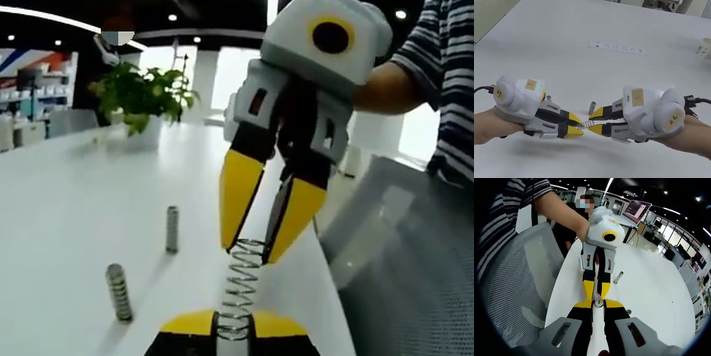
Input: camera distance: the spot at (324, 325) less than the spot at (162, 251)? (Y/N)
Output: Y
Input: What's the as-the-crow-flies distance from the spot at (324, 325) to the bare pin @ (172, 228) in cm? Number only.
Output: 19.4
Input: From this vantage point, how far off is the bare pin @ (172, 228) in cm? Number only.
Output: 24.8
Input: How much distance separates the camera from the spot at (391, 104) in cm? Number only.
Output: 28.3
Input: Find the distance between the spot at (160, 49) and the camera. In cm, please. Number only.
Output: 472.1
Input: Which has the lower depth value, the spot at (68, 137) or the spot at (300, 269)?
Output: spot at (300, 269)
